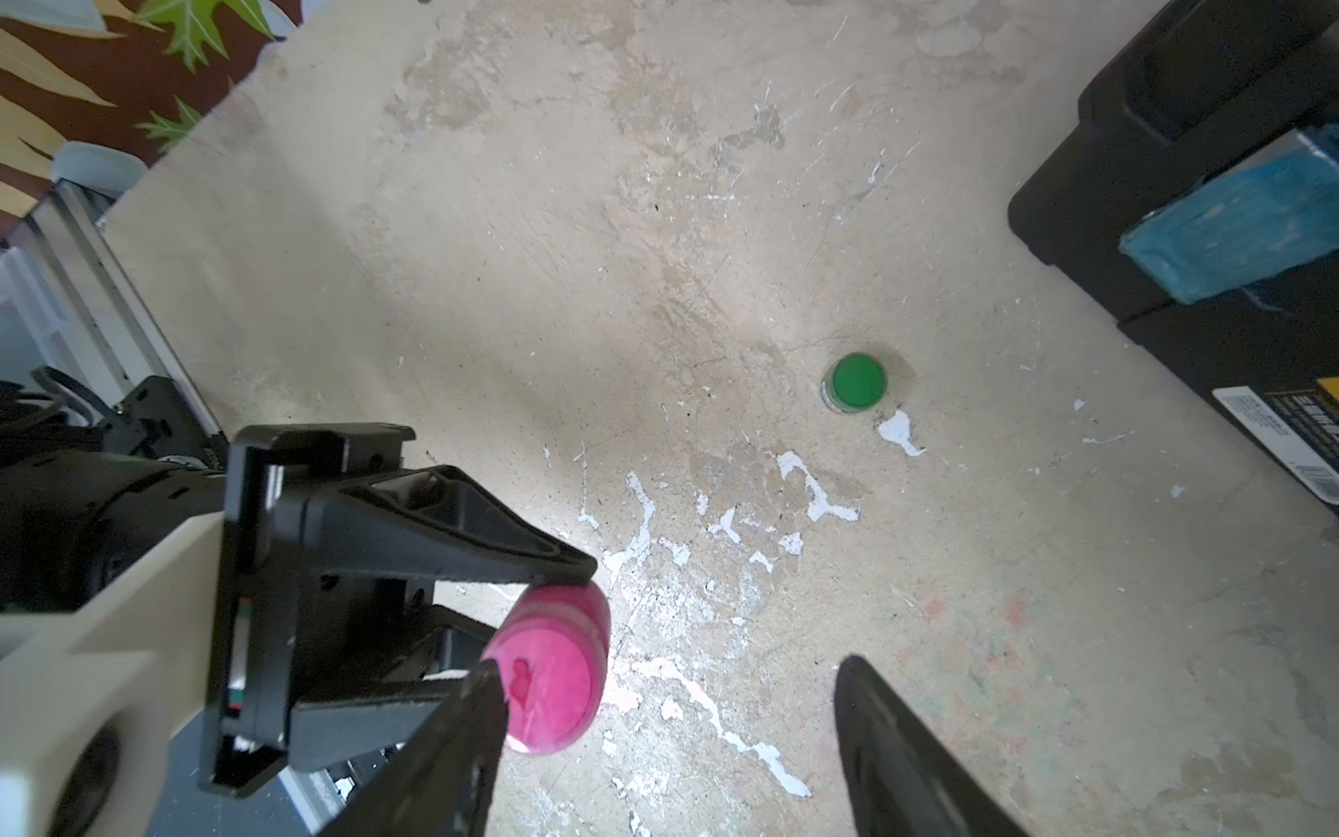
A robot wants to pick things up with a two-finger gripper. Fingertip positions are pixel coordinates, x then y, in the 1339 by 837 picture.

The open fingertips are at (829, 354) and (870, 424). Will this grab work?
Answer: Yes

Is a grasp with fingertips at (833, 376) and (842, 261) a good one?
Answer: No

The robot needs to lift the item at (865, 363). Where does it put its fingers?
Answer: [[822, 354], [872, 426]]

